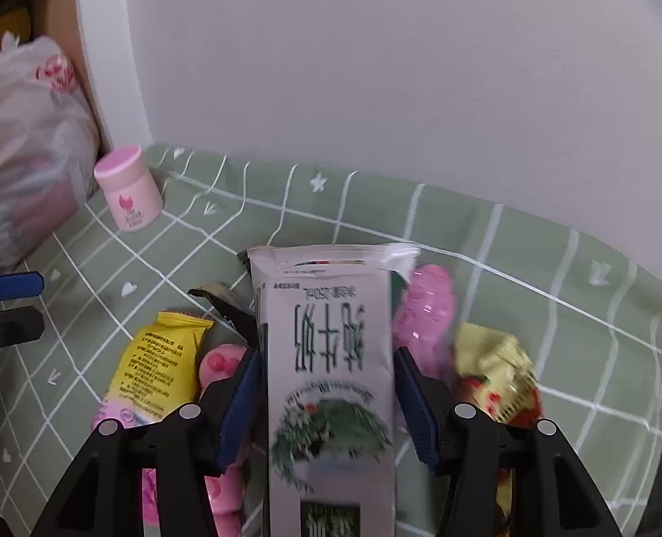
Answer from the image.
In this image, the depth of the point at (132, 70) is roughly 21.2 centimetres.
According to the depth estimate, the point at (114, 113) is 22.9 centimetres from the camera.
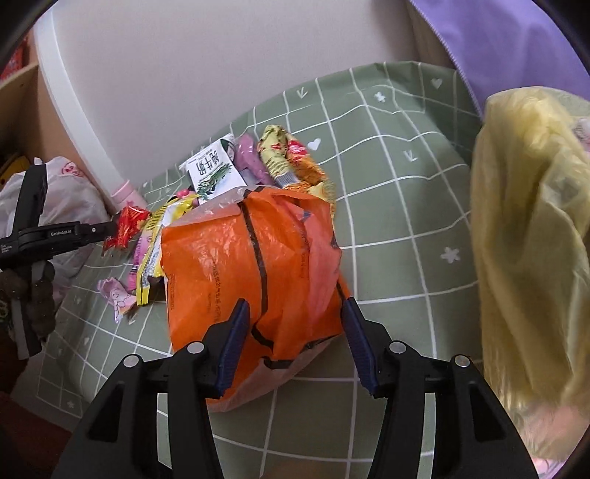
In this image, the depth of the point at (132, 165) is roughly 37.8 centimetres.
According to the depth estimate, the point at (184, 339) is 10.5 centimetres from the camera.
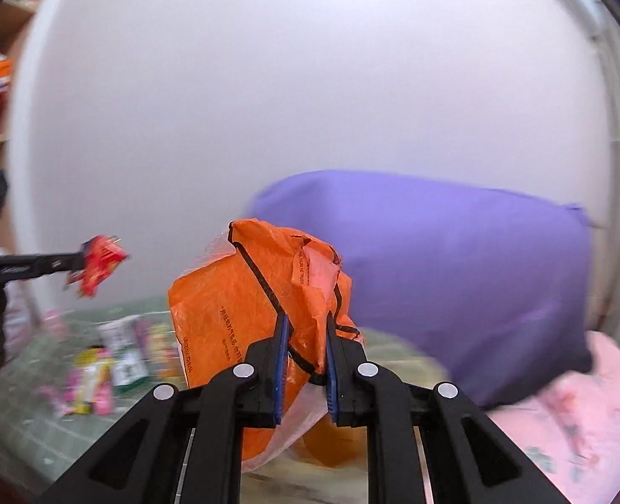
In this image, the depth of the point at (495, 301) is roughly 40.6 centimetres.
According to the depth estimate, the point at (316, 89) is 38.6 centimetres from the camera.
